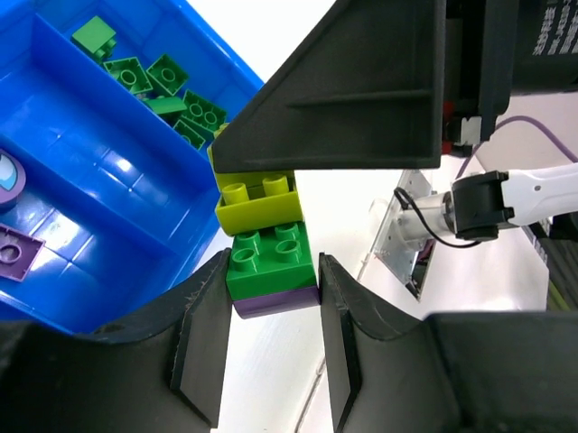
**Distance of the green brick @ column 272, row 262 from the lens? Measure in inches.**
5 in

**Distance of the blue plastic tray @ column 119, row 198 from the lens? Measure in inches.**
12 in

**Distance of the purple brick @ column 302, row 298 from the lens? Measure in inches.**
5 in

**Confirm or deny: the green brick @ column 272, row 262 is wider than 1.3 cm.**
yes

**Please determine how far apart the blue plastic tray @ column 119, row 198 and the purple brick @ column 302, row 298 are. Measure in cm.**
24 cm

